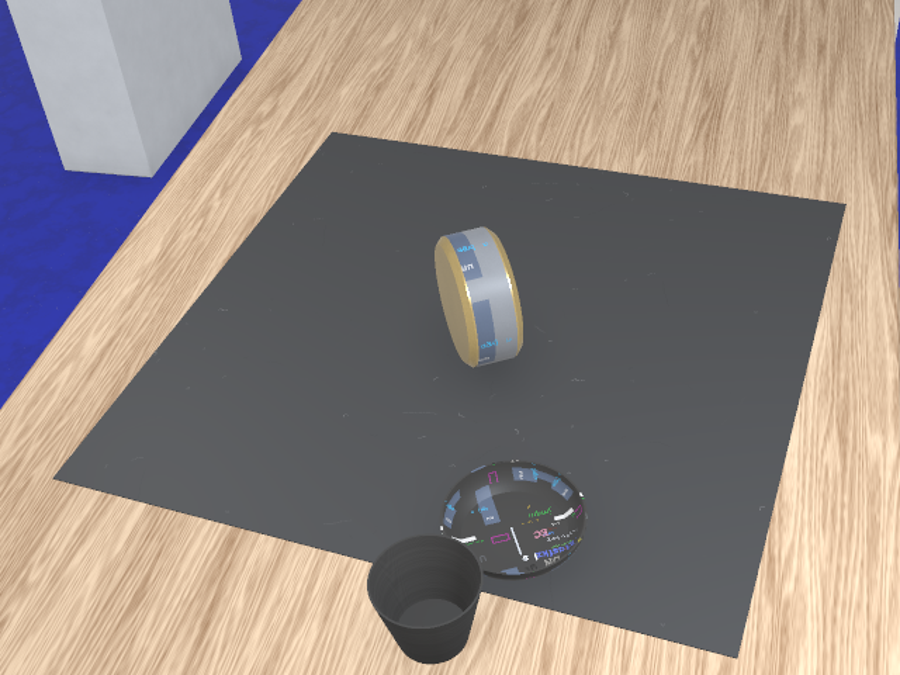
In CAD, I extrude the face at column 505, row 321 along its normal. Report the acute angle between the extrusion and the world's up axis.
75°

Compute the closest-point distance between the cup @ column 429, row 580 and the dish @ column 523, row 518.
1.2cm

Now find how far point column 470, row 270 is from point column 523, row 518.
15.2cm

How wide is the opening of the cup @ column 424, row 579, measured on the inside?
5.6cm

